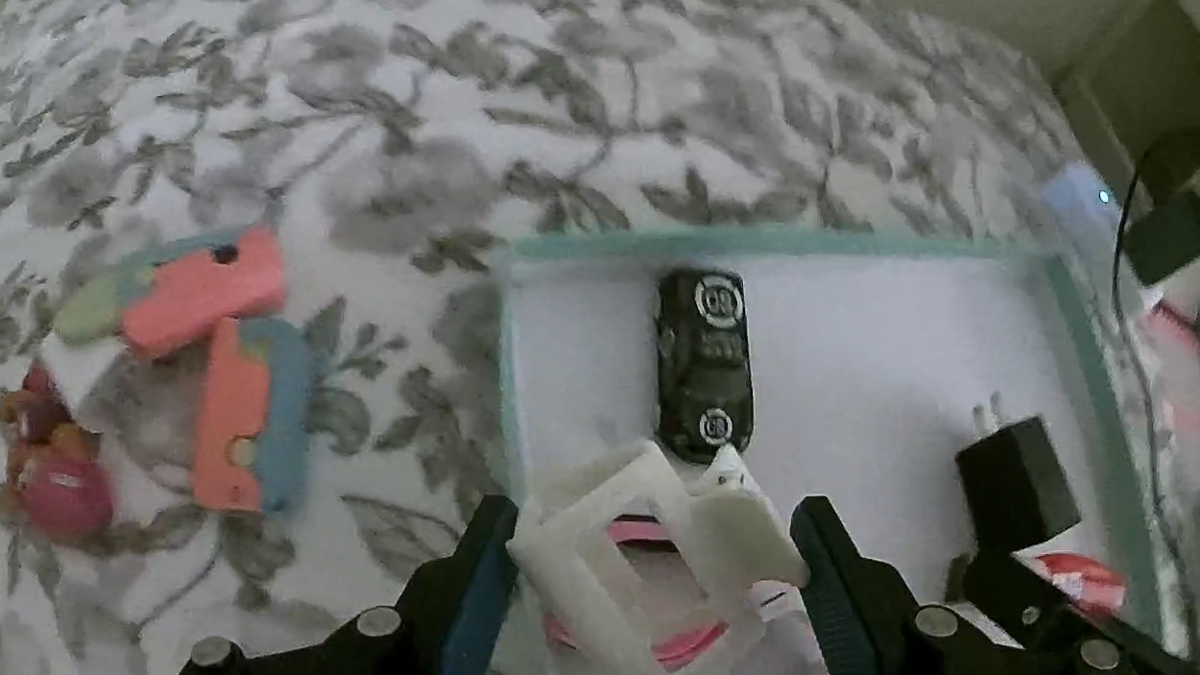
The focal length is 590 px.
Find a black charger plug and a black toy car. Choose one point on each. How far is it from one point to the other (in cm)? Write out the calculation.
Black charger plug: pixel (1019, 490), depth ≈ 19.8 cm
Black toy car: pixel (702, 365), depth ≈ 19.8 cm
Offset across the image ≈ 13.9 cm
Depth offset = 19.8 - 19.8 = 0.0 cm
Distance = sqrt(offset across the image^2 + depth offset^2) = sqrt(13.9^2 + 0.0^2) = 13.9 cm
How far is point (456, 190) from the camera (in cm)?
23.5
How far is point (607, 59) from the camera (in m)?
0.286
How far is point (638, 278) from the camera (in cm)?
23.2
